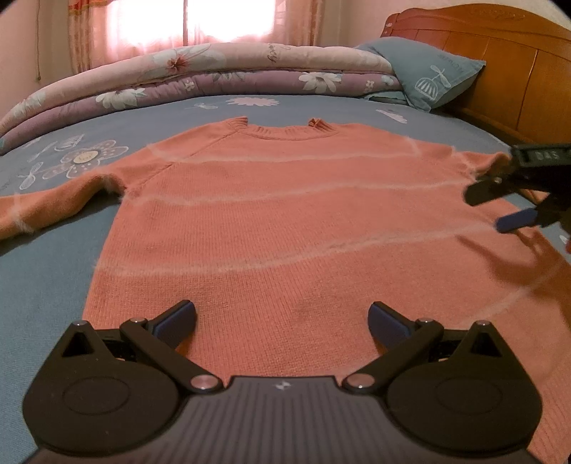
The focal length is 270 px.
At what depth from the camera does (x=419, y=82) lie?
80.1cm

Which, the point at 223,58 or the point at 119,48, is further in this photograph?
the point at 119,48

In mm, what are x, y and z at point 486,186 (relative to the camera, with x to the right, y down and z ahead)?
(152, -41, 152)

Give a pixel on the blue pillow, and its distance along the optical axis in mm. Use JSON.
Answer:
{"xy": [428, 71], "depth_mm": 772}

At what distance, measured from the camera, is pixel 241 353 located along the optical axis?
0.12 m

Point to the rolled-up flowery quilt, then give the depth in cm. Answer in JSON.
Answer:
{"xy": [213, 78], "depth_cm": 75.1}

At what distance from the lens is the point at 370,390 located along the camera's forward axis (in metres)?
0.06

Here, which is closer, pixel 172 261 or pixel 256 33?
pixel 172 261

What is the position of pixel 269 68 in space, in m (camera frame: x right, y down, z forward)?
(-0.046, -0.601, 0.786)

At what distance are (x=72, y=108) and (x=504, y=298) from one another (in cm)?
114.7

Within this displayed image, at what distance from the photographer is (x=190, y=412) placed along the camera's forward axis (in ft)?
0.16

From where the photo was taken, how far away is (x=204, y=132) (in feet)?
1.25

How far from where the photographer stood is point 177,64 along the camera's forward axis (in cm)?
68.9

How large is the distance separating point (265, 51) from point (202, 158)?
70.7cm

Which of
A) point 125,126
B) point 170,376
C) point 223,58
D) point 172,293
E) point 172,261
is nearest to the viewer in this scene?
point 170,376

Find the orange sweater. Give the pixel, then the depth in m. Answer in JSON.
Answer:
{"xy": [293, 221], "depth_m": 0.211}

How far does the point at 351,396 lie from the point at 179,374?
4.6 centimetres

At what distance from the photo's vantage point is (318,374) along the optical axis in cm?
11.6

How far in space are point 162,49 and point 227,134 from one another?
6.811 ft

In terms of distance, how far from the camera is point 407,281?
0.541 ft

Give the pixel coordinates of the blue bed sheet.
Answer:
(46, 278)
